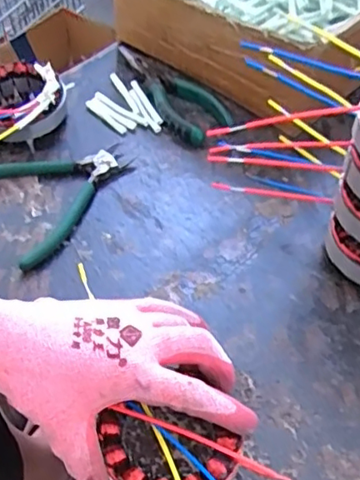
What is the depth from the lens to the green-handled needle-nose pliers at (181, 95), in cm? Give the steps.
Edges: (121, 45), (225, 128)
Actual span across the line of sight ~ 12.8 cm
Span in pixels = sqrt((225 - 121)**2 + (128 - 45)**2) = 133 px
Focal length ~ 590 px
Depth = focal length * actual span / span in pixels = 590 * 12.8 / 133 = 56.8 cm
